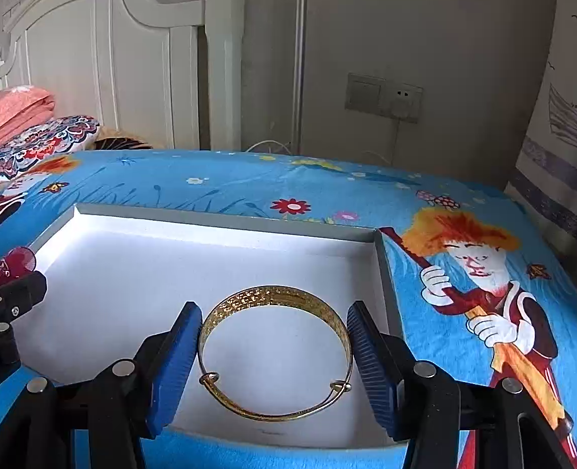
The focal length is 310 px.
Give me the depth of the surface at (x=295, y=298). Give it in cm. 12.6 cm
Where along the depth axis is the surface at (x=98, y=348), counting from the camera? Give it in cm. 16.7 cm
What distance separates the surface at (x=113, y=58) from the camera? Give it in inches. 29.0 in
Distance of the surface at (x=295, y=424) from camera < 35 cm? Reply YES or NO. YES
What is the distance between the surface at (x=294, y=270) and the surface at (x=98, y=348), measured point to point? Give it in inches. 6.2 in
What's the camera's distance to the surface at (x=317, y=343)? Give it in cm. 18.9 cm
